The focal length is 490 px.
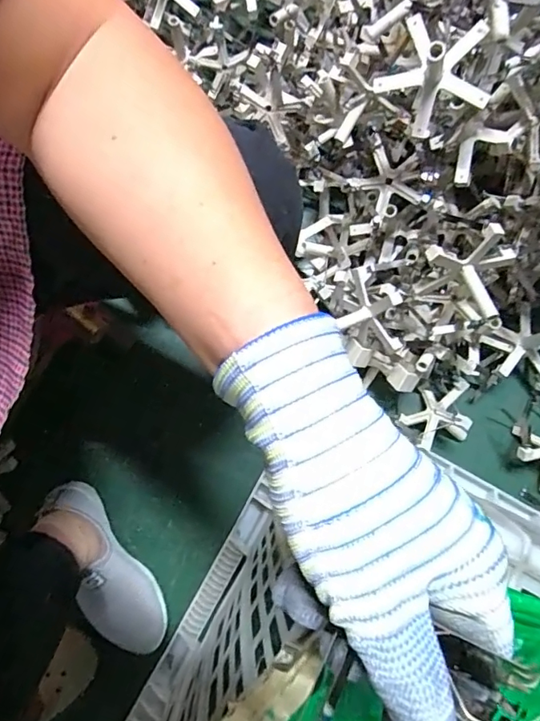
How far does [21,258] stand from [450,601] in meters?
0.306

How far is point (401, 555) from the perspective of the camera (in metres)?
0.156

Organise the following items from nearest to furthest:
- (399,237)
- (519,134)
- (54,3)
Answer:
1. (54,3)
2. (519,134)
3. (399,237)

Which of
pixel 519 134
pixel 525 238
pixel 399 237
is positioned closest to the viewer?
pixel 519 134

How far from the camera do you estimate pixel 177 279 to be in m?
0.193

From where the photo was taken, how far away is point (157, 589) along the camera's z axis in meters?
0.663

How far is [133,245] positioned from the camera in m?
0.203

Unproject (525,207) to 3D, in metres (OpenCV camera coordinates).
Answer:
(0.283, -0.170, 0.539)

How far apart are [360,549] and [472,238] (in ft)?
1.763

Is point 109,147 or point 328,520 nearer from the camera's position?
point 328,520

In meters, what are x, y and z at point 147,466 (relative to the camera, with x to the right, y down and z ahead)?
(-0.177, 0.150, 0.706)

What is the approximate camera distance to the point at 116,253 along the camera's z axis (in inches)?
8.48

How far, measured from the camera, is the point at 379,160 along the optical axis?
591 mm

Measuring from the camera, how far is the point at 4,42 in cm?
19.7

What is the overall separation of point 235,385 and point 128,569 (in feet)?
1.813

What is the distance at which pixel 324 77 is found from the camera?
2.019 feet

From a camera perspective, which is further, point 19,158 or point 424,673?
point 19,158

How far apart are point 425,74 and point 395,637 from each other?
0.482 meters

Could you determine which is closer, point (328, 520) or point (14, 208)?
point (328, 520)

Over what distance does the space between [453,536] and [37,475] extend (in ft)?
2.148

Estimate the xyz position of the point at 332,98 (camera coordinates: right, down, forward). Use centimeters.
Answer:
(7.9, -33.8, 62.0)

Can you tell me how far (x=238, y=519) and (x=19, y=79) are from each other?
0.578 m

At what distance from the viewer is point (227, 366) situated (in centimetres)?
18.0
